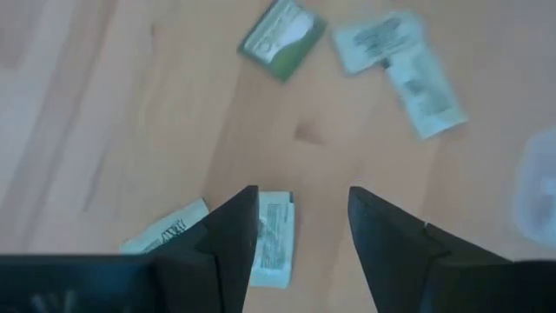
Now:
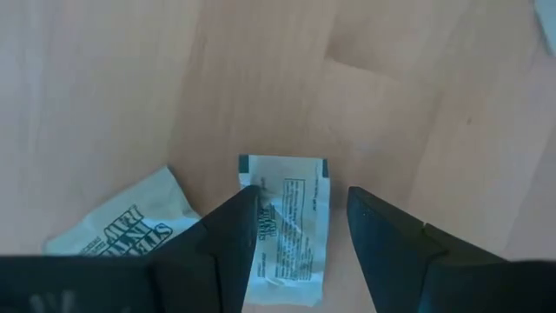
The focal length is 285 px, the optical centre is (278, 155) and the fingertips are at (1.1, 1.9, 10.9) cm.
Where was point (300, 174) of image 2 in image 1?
[276, 201]
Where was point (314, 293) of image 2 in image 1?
[285, 279]
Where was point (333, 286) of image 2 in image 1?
[297, 274]
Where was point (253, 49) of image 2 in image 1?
[255, 131]
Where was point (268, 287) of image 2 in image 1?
[256, 274]
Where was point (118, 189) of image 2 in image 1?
[172, 210]
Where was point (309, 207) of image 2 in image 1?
[282, 221]
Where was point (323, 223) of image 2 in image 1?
[291, 231]
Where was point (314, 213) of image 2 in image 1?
[285, 224]
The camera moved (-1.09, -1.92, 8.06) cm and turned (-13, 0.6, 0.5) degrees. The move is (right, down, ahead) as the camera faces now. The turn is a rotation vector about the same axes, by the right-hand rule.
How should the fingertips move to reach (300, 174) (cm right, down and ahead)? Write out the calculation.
In image 1: (276, 201)
Lens distortion: small
With the camera's turn undone = (276, 201) rotated by (13, -0.6, -0.5) degrees = (273, 136)
Parallax in y = 136 - 174 = -38 px
Pixels from centre = 136 - 155 = -19 px
Depth = (focal length * move down - pixels from centre * move ahead) / parallax = (285 * (-1.92) - (-19) * 8.06) / (-38) = (-547.2 - (-153.14)) / (-38) = -394.06 / (-38) = 10.4 cm
Right of the camera = (x - centre x) * depth / focal length = (300 - 278) * 10.4 / 285 = 0.8 cm
Down from the camera = (y - centre y) * depth / focal length = (174 - 155) * 10.4 / 285 = 0.7 cm
Offset = (right, down, depth) - fingertips = (0.8, 0.7, 10.4) - (1.1, 1.9, 10.9) = (-0.3, -1.2, -0.5) cm
Between the fingers? maybe
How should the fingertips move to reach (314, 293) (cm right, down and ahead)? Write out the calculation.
In image 1: (285, 279)
Lens distortion: small
With the camera's turn undone = (285, 279) rotated by (13, -0.6, -0.5) degrees = (282, 208)
Parallax in y = 208 - 293 = -85 px
Pixels from centre = 208 - 155 = 53 px
Depth = (focal length * move down - pixels from centre * move ahead) / parallax = (285 * (-1.92) - 53 * 8.06) / (-85) = (-547.2 - 427.18) / (-85) = -974.38 / (-85) = 11.5 cm
Right of the camera = (x - centre x) * depth / focal length = (314 - 278) * 11.5 / 285 = 1.5 cm
Down from the camera = (y - centre y) * depth / focal length = (293 - 155) * 11.5 / 285 = 5.6 cm
Offset = (right, down, depth) - fingertips = (1.5, 5.6, 11.5) - (1.1, 1.9, 10.9) = (0.4, 3.7, 0.6) cm
Between the fingers? no
